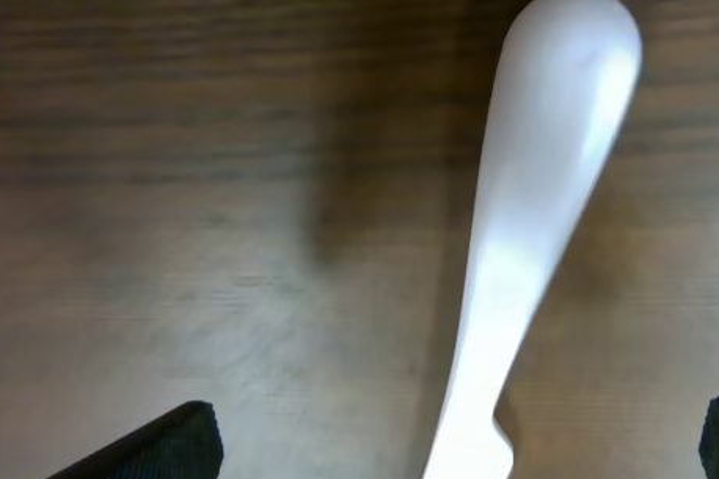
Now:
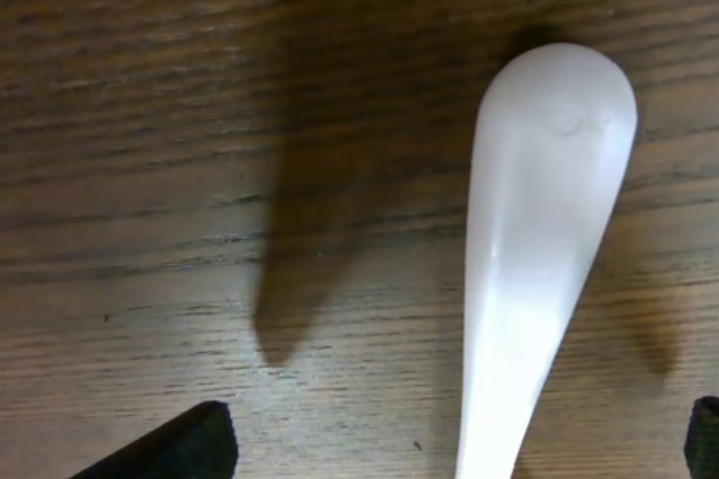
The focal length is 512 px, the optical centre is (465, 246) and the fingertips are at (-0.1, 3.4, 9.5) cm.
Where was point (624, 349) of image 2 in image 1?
[608, 286]
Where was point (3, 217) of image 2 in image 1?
[51, 114]
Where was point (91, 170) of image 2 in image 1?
[137, 74]
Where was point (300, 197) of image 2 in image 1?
[331, 116]
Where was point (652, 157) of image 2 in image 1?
[651, 104]
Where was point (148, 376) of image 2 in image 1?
[162, 288]
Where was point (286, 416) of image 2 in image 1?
[288, 334]
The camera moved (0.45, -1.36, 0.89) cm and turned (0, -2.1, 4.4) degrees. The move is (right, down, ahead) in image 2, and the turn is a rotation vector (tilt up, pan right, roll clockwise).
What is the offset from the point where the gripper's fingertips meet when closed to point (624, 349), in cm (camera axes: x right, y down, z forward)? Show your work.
Same point in image 1: (608, 286)
Lens distortion: small
With the camera's turn undone = (608, 286) rotated by (0, 2.1, -4.4) degrees = (631, 275)
Disparity in y = 275 − 349 = -74 px
Pixels from centre = 275 − 246 = 29 px
Depth = (focal length × move down − pixels from centre × move ahead) / disparity = (512 × (-1.36) − 29 × 0.89) / (-74) = (-696.32 − 25.81) / (-74) = -722.13 / (-74) = 9.8 cm
Right of the camera = (x − centre x) × depth / focal length = (624 − 465) × 9.8 / 512 = 3.0 cm
Down from the camera = (y − centre y) × depth / focal length = (349 − 246) × 9.8 / 512 = 2.0 cm
From the fingertips = (right, down, depth) − fingertips = (3.0, 2.0, 9.8) − (-0.1, 3.4, 9.5) = (3.1, -1.4, 0.3) cm
Would closing now pinch that exact spot? maybe
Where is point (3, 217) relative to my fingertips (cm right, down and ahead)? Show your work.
Same point in image 1: (51, 114)
Lens distortion: small
With the camera's turn undone = (51, 114) rotated by (0, 2.1, -4.4) degrees = (73, 148)
Disparity in x = 73 − 3 = 70 px
Pixels from centre = 73 − 465 = -392 px
Depth = (focal length × move right − pixels from centre × move ahead) / disparity = (512 × 0.45 − (-392) × 0.89) / 70 = (230.4 − (-348.88)) / 70 = 579.28 / 70 = 8.3 cm
Right of the camera = (x − centre x) × depth / focal length = (3 − 465) × 8.3 / 512 = -7.5 cm
Down from the camera = (y − centre y) × depth / focal length = (217 − 246) × 8.3 / 512 = -0.5 cm
From the fingertips = (right, down, depth) − fingertips = (-7.5, -0.5, 8.3) − (-0.1, 3.4, 9.5) = (-7.4, -3.9, -1.2) cm
Would closing now pinch that exact spot? no
